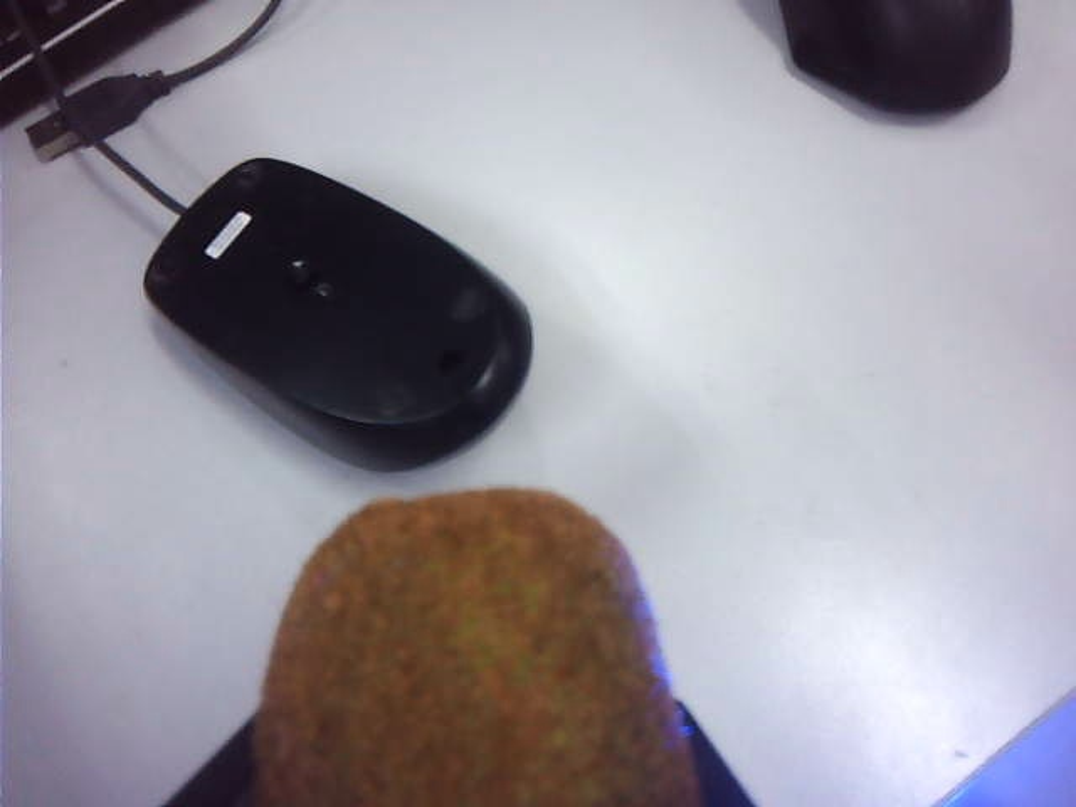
Operator: Grasp planning: width of the upside-down mouse at pixel (338, 310)?
Robot: 5.1 centimetres
Operator: Which sits in front relative to the camera, the kiwi at pixel (479, 658) or the upside-down mouse at pixel (338, 310)?
Robot: the kiwi
Operator: What distance is there between the kiwi at pixel (479, 658) and the upside-down mouse at pixel (338, 310)?
Robot: 11.6 centimetres
